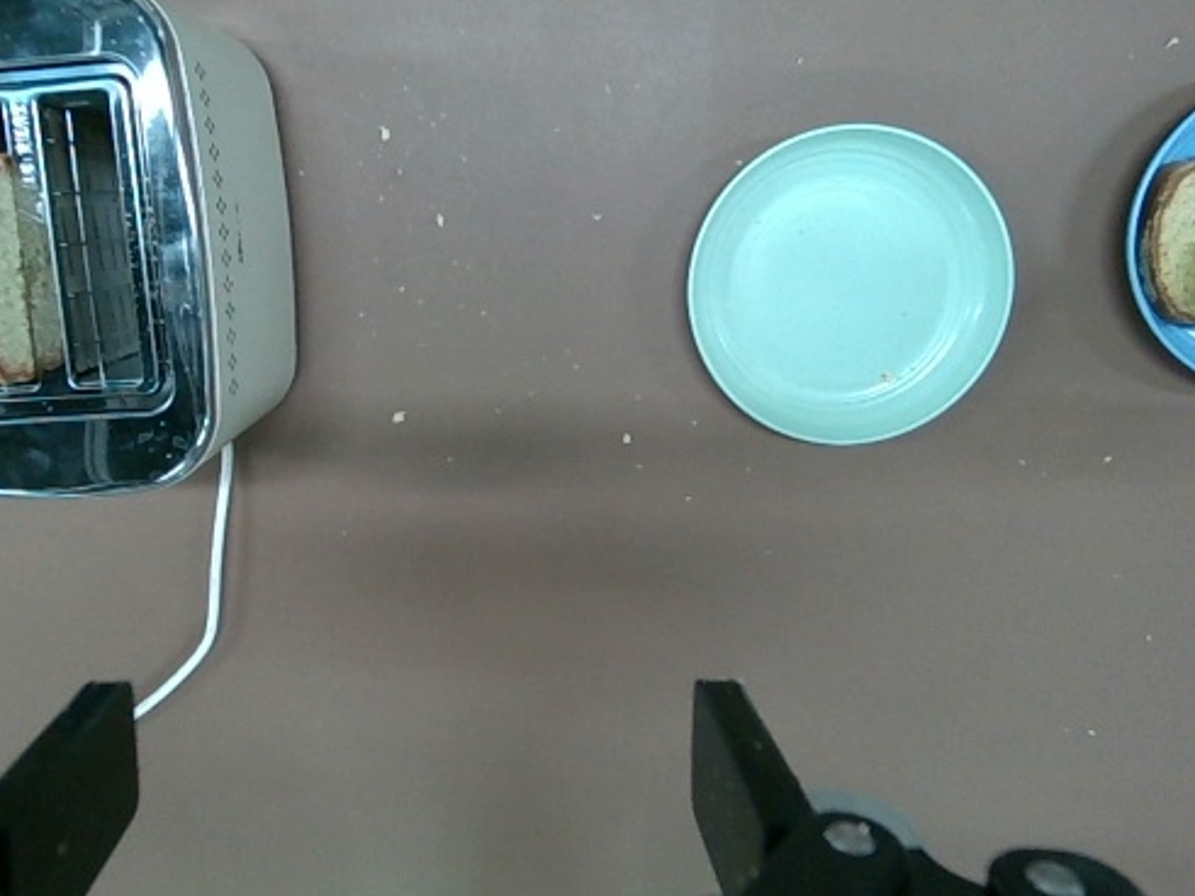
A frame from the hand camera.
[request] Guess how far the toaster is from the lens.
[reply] 49 centimetres.
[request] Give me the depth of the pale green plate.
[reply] 59 centimetres.
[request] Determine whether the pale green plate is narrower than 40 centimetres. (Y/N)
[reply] Y.
